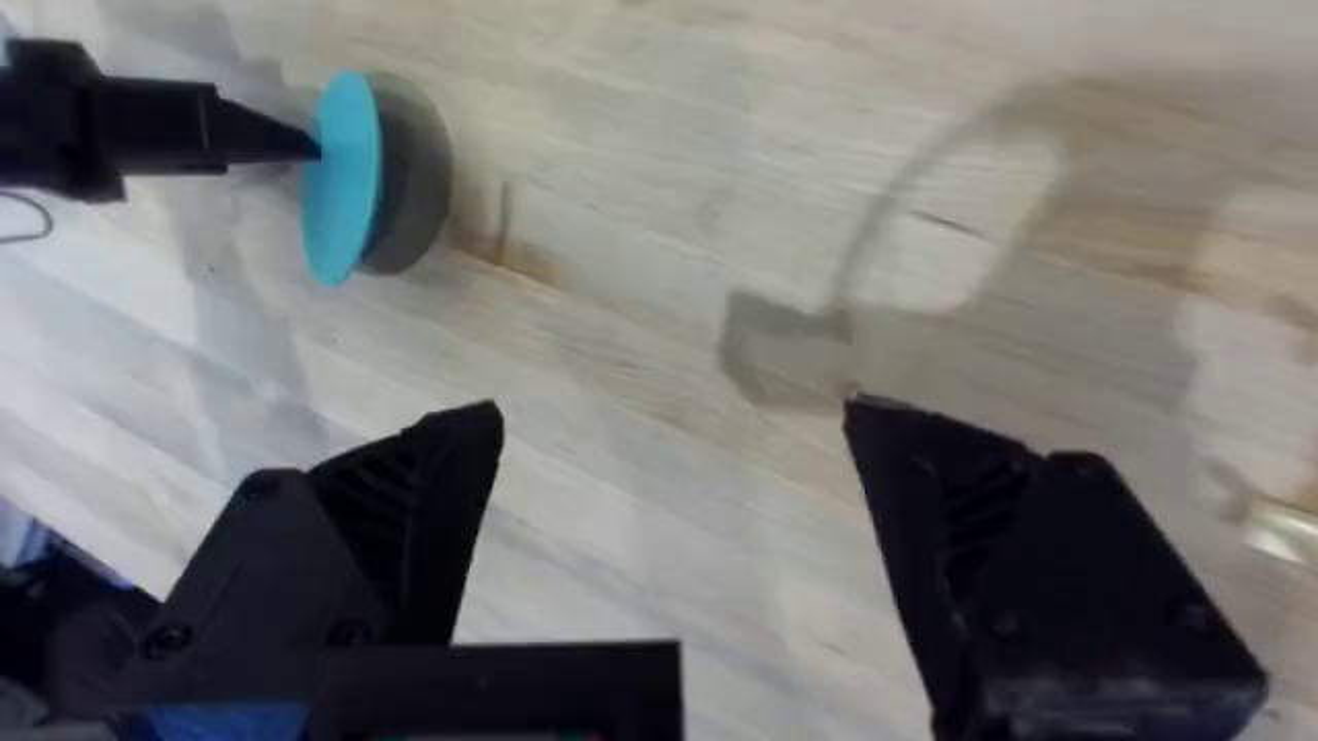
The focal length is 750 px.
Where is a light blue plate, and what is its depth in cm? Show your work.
Location: (340, 178)
Edges: (334, 283), (350, 72)
Size in pixels = sqrt((350 - 334)**2 + (283 - 72)**2) = 212 px
Actual size ~ 11.2 cm
Distance = focal length * actual size / size in pixels = 750 * 11.2 / 212 = 39.6 cm
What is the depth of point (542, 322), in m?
0.404
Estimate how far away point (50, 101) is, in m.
0.340
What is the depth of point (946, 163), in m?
0.313
